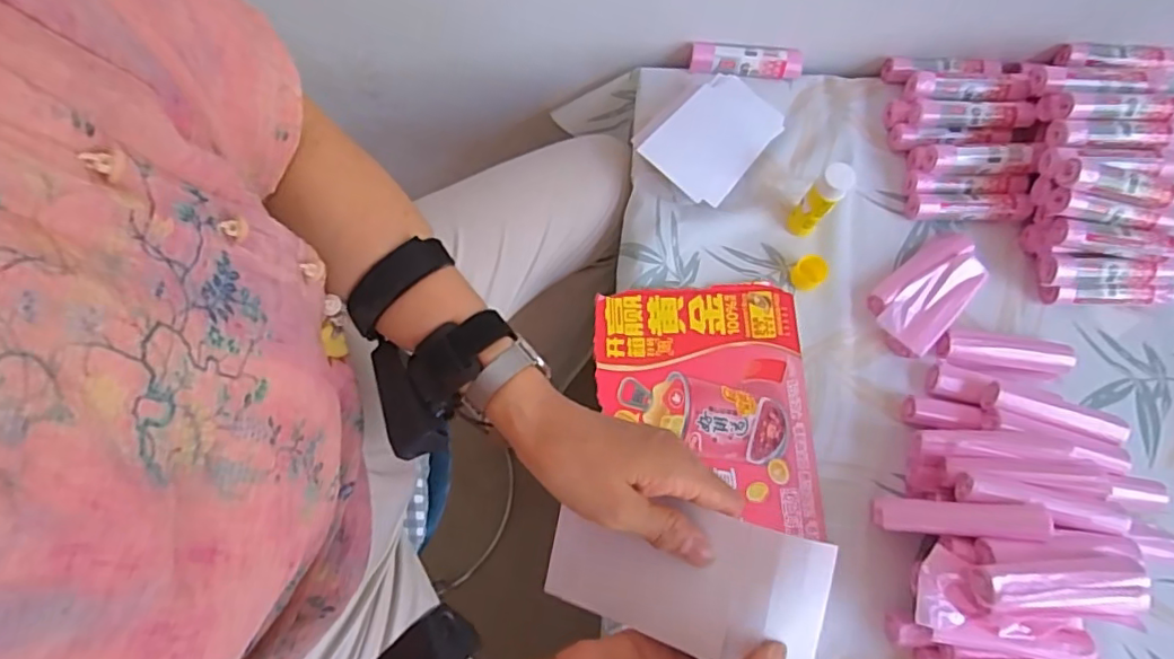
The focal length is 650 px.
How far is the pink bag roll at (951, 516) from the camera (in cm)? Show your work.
Edge pixels: (872, 513), (1053, 524)
Actual size ≈ 15.2 cm
Apparent size = √((1053 - 872)² + (524 - 513)²) = 181 px
Distance = focal length · actual size / apparent size = 650 · 15.2 / 181 = 54.6 cm
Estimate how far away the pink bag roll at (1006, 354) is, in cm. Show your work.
Edge pixels: (937, 345), (1076, 359)
Actual size ≈ 13.6 cm
Apparent size = √((1076 - 937)² + (359 - 345)²) = 140 px
Distance = focal length · actual size / apparent size = 650 · 13.6 / 140 = 63.1 cm
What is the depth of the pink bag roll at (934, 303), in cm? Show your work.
Edge pixels: (971, 241), (885, 341)
Actual size ≈ 13.3 cm
Apparent size = √((971 - 885)² + (341 - 241)²) = 132 px
Distance = focal length · actual size / apparent size = 650 · 13.3 / 132 = 65.5 cm
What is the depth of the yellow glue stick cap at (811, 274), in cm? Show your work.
Edge pixels: (788, 272), (828, 272)
Actual size ≈ 4.1 cm
Apparent size = 828 - 788 = 40 px
Distance = focal length · actual size / apparent size = 650 · 4.1 / 40 = 66.6 cm
